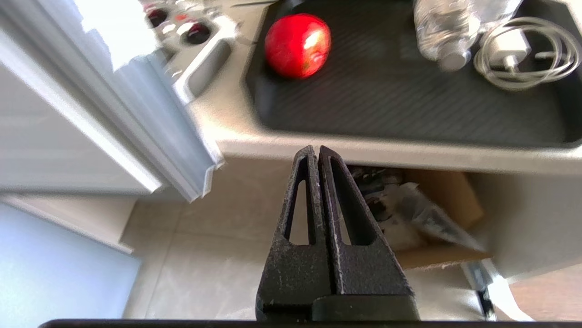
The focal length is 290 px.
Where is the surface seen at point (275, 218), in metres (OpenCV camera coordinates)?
(-0.071, 0.221, 1.220)

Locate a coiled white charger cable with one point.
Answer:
(523,54)

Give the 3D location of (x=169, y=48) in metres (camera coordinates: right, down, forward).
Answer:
(-0.185, -0.176, 0.438)

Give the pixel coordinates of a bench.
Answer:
[363, 150]

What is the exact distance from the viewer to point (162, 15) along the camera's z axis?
506 millimetres

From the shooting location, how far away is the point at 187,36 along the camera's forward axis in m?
0.45

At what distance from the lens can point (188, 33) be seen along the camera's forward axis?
1.469 feet

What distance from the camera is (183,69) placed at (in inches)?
15.98

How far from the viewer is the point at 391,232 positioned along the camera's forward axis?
1.13m

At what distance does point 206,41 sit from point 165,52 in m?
0.07

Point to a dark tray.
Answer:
(386, 100)

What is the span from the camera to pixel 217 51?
0.44m

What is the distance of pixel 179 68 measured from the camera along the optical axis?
0.41 meters

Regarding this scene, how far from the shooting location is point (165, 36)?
45.1 centimetres
